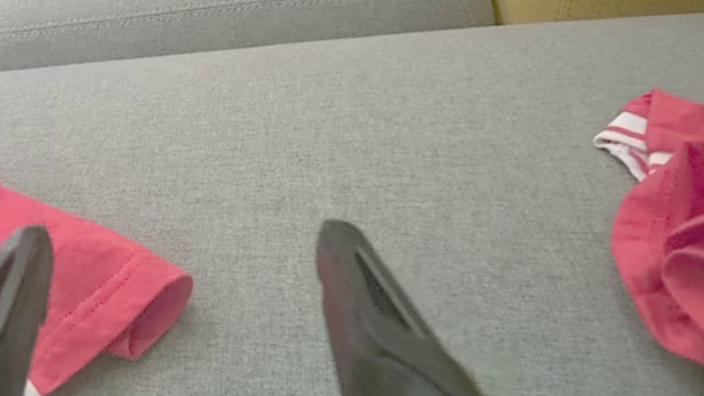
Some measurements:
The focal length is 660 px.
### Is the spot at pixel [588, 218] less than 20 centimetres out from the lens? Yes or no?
no

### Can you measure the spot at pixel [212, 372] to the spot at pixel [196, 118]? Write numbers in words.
seventeen centimetres

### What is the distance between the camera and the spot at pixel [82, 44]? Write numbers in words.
fifty-eight centimetres

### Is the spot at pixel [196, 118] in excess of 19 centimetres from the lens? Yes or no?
yes

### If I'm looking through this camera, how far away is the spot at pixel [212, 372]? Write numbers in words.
twenty-three centimetres

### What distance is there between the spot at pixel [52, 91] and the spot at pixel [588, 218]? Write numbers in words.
thirty-two centimetres

